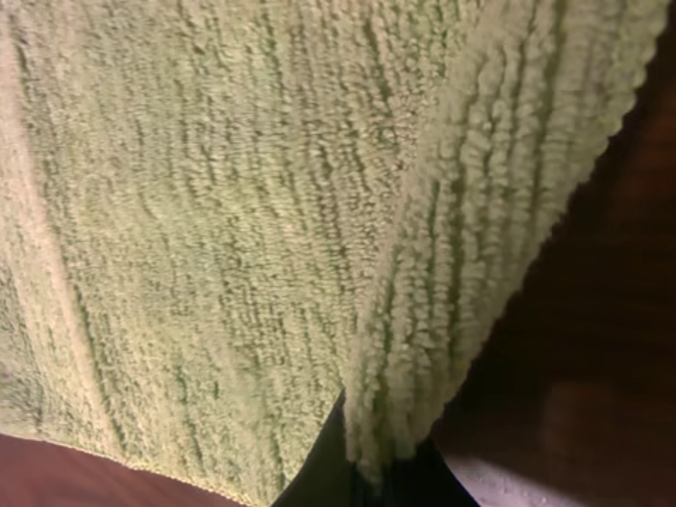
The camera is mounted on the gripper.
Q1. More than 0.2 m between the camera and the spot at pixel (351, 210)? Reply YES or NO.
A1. NO

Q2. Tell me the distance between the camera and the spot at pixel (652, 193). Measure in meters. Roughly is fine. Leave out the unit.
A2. 0.06

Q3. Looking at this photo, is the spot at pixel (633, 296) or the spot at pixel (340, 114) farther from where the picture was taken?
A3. spot at pixel (340, 114)

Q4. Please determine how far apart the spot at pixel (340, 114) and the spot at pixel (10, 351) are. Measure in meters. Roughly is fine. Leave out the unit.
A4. 0.19

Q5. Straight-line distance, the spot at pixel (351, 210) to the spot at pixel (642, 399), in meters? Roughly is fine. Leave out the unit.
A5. 0.06

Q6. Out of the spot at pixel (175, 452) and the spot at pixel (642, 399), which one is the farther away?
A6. spot at pixel (175, 452)

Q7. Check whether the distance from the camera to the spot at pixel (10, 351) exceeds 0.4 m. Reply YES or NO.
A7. NO

